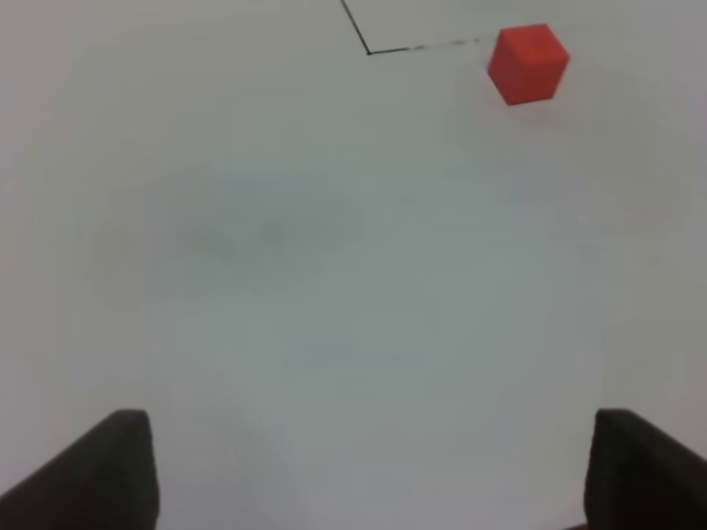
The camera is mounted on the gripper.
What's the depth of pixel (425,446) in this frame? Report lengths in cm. It's about 35.5 cm away.
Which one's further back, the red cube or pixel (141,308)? Probably the red cube.
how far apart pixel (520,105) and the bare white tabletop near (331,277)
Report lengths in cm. I'd say 22.1 cm.
